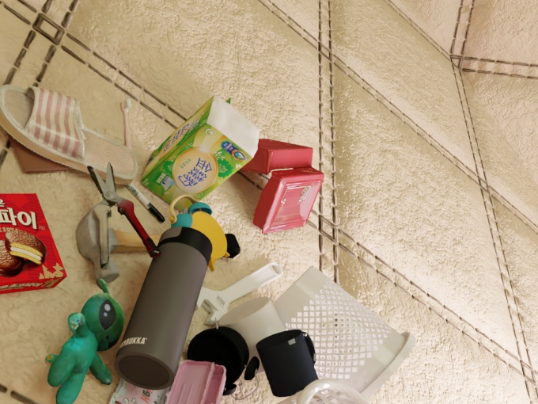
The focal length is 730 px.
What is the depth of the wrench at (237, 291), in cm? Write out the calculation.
Edge pixels: (205, 322), (280, 266)
Physical size across the view ≈ 16.2 cm
Size in pixels = √((280 - 205)² + (322 - 266)²) = 94 px
Depth = focal length × physical size / size in pixels = 730 × 16.2 / 94 = 125.8 cm
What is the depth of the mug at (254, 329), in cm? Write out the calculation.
Edge pixels: (218, 321), (286, 328)
Physical size across the view ≈ 10.7 cm
Size in pixels = √((286 - 218)² + (328 - 321)²) = 68 px
Depth = focal length × physical size / size in pixels = 730 × 10.7 / 68 = 114.9 cm
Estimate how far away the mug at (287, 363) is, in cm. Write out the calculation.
Edge pixels: (280, 332), (299, 391)
Physical size across the view ≈ 9.3 cm
Size in pixels = √((299 - 280)² + (391 - 332)²) = 62 px
Depth = focal length × physical size / size in pixels = 730 × 9.3 / 62 = 109.5 cm
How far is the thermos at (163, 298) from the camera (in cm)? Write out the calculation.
Edge pixels: (188, 227), (138, 387)
Physical size across the view ≈ 23.6 cm
Size in pixels = √((188 - 138)² + (387 - 227)²) = 168 px
Depth = focal length × physical size / size in pixels = 730 × 23.6 / 168 = 102.5 cm
